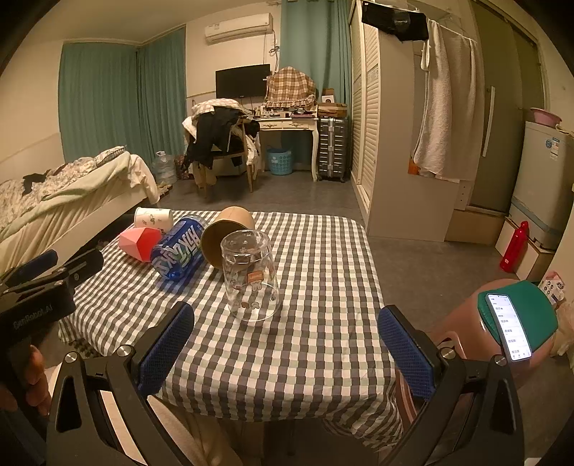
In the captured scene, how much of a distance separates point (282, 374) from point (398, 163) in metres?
1.281

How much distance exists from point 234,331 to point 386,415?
0.212 metres

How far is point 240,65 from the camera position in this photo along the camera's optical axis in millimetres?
2173

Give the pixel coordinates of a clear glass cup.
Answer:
(250, 275)

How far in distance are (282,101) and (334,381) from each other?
268.4 cm

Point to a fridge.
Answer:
(542, 172)

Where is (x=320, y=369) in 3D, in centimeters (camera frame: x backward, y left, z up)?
(-20.6, -3.5, -13.7)

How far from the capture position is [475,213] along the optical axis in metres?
1.177

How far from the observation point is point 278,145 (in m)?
2.676

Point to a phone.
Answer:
(509, 326)

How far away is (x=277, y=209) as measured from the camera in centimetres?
182.5

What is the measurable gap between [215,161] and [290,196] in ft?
3.793

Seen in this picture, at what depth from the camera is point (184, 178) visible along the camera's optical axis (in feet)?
9.005

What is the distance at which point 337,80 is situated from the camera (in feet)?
6.964

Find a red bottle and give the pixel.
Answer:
(514,246)

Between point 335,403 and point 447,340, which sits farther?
point 447,340

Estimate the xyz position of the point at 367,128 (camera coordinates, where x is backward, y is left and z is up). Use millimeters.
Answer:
(-1697, -708, 999)

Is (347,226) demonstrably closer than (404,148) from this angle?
Yes

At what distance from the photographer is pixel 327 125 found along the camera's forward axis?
82.30 inches

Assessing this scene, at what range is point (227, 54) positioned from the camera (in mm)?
2098

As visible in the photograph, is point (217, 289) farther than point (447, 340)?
No

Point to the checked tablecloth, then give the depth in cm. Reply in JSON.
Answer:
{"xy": [305, 344], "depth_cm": 23.4}
